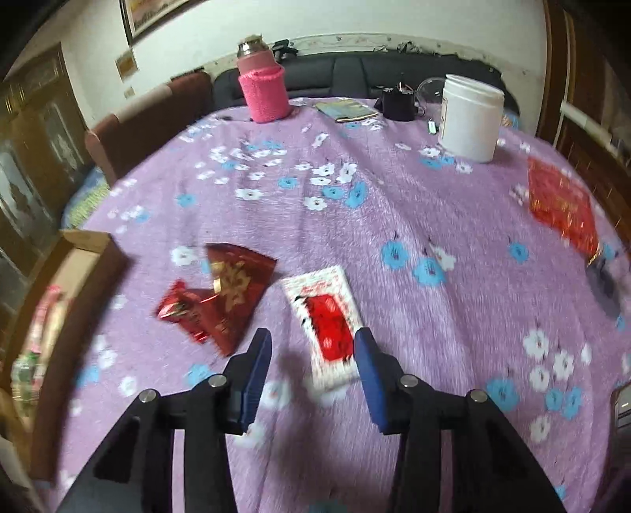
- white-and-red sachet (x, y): <327, 324>
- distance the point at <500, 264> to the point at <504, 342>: 6.6 cm.
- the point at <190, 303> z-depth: 13.5 cm.
